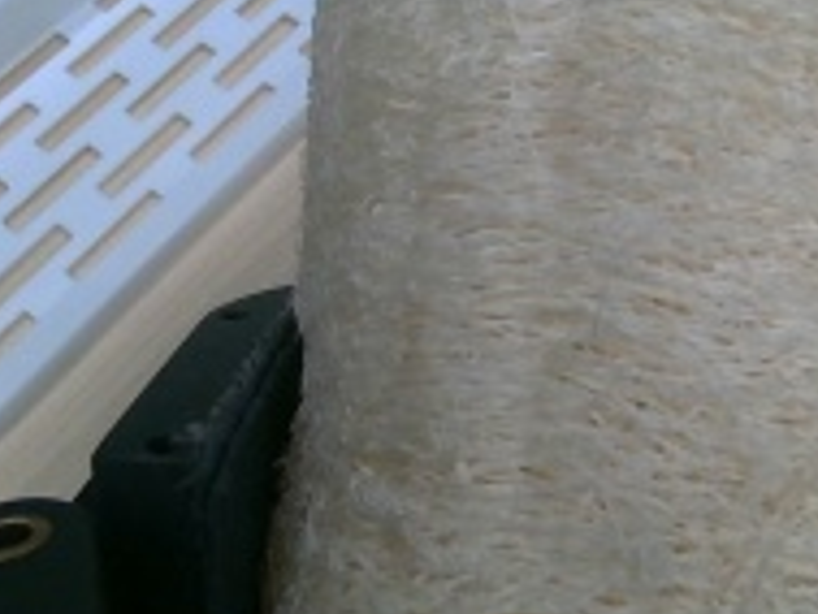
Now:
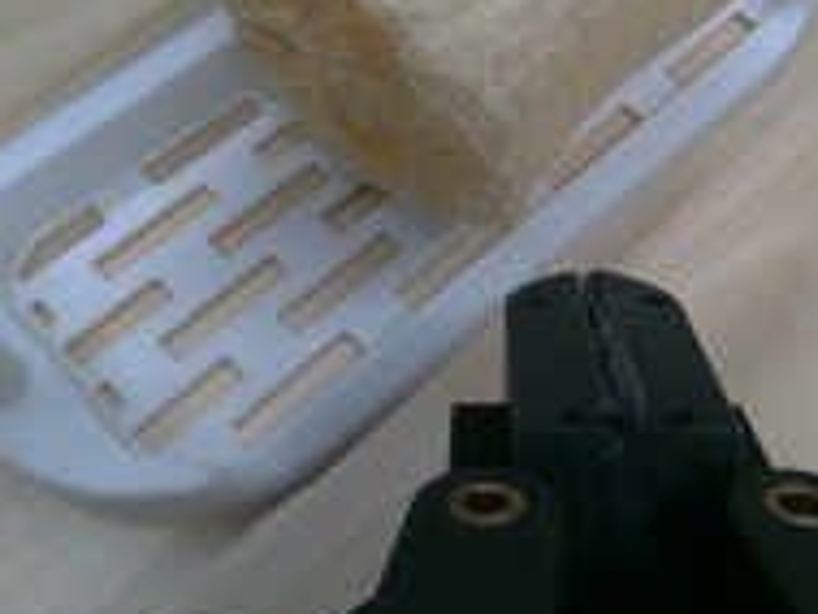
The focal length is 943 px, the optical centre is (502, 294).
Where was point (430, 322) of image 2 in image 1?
[94, 290]
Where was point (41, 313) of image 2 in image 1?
out of view
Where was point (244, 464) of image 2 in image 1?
out of view
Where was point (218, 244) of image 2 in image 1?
out of view
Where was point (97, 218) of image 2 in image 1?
out of view
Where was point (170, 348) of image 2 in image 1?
out of view
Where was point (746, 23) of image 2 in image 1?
out of view
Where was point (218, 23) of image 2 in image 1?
out of view
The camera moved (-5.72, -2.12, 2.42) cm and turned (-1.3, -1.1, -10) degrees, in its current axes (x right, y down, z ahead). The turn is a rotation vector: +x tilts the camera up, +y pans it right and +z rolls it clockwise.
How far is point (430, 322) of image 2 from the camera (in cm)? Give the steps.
In image 1: (94, 290)
Lens distortion: small
Without the rotation = (94, 290) rotated by (1.3, 1.1, 10) degrees = (123, 200)
Shift in x = 123 - 430 = -307 px
Pixels from centre = 123 - 502 = -379 px
Depth = (focal length * move right - pixels from centre * move ahead) / shift = (943 * (-5.72) - (-379) * 2.42) / (-307) = (-5393.96 - (-917.18)) / (-307) = -4476.78 / (-307) = 14.6 cm
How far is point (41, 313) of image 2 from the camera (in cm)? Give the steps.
In image 1: out of view, so can't triangulate
Depth ≈ 14.5 cm
